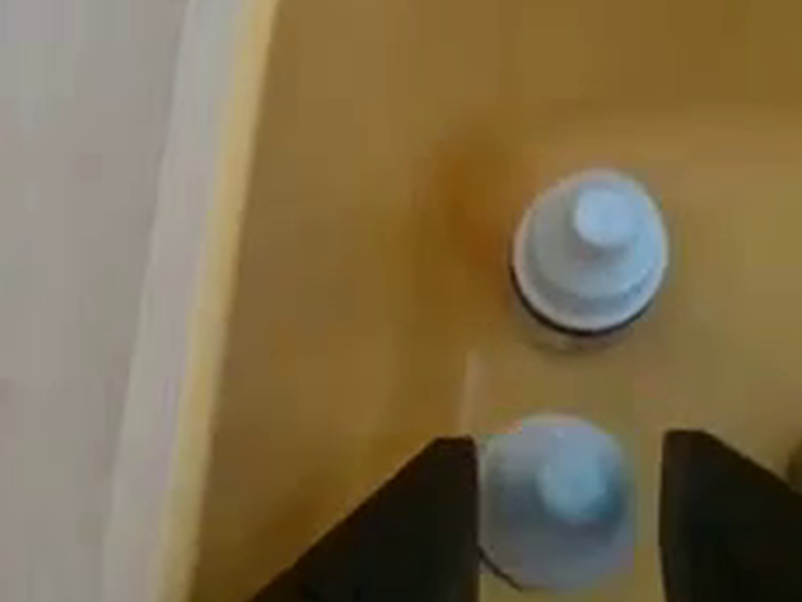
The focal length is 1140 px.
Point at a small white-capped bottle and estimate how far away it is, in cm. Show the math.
Location: (593, 232)
Endpoints: (513, 253), (667, 253)
Size in the image = 667 − 513 = 154 px
Physical size ≈ 1.8 cm
Distance = focal length × physical size / size in the image = 1140 × 1.8 / 154 = 13.3 cm
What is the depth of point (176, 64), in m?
0.171
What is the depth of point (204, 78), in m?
0.170
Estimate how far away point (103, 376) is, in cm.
16.5
